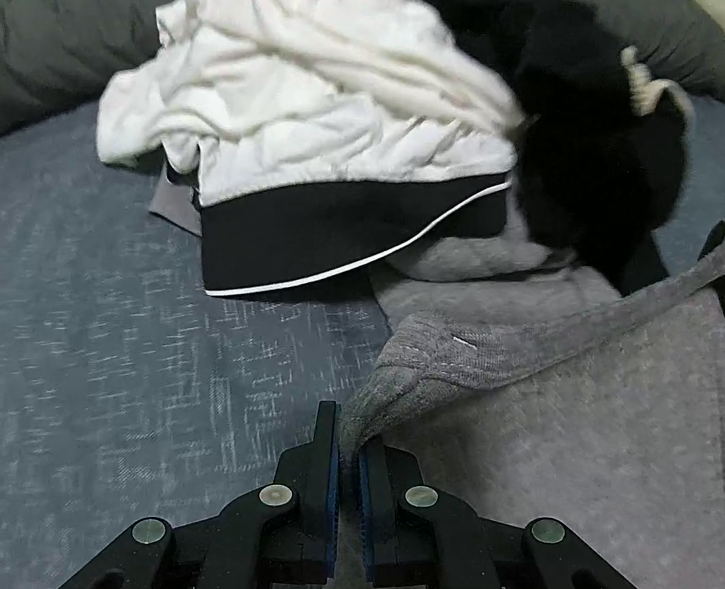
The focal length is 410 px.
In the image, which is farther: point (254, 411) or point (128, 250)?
point (128, 250)

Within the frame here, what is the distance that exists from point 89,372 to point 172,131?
0.578 feet

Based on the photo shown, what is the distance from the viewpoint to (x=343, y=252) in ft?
0.696

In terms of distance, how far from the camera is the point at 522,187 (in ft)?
0.721

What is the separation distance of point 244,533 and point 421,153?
0.648 feet

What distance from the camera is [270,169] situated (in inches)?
8.93

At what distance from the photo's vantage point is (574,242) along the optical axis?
22.8cm

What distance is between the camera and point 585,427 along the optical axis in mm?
130

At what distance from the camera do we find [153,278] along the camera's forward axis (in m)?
0.242

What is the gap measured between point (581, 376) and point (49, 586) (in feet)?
0.901

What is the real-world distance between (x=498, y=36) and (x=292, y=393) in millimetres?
243

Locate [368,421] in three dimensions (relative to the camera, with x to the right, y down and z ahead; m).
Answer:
(0.002, 0.034, 0.106)

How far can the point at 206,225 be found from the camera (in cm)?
24.4

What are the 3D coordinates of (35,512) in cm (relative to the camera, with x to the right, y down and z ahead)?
(-17.9, 11.9, 14.8)

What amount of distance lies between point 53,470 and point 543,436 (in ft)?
0.794

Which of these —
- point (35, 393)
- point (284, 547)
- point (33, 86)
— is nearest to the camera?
point (284, 547)

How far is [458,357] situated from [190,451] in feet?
0.474

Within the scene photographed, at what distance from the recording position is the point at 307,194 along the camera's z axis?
220mm

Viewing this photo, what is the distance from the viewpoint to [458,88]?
0.217 metres

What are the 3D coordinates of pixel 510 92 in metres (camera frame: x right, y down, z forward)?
(0.090, -0.122, 0.215)

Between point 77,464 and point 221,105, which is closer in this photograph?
point 77,464

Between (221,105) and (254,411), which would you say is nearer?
(254,411)

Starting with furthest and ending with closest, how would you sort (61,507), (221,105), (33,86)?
(33,86), (221,105), (61,507)
